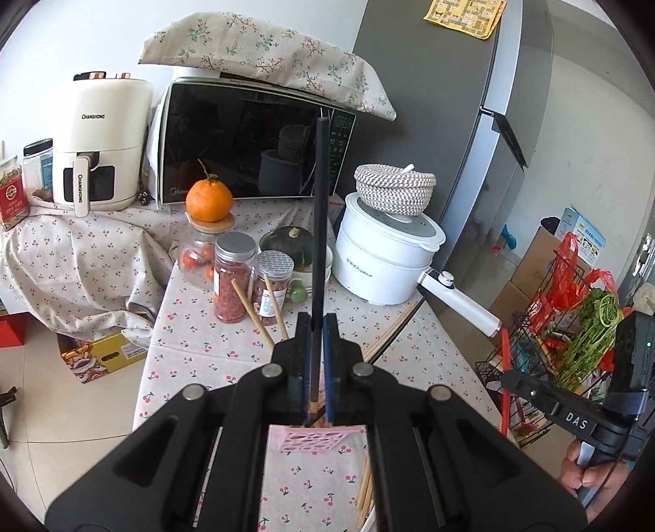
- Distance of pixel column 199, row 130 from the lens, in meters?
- The camera is 0.372 meters from pixel column 199, row 130.
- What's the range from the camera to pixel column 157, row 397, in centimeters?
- Approximately 24.4 centimeters.
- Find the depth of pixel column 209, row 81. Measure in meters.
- Roughly 0.322 meters.
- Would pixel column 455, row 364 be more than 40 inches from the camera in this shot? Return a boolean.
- false
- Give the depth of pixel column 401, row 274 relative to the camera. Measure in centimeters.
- Looks like 48.6 centimeters.
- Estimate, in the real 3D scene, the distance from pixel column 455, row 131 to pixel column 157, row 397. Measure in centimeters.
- Straight line: 82.4 centimeters.
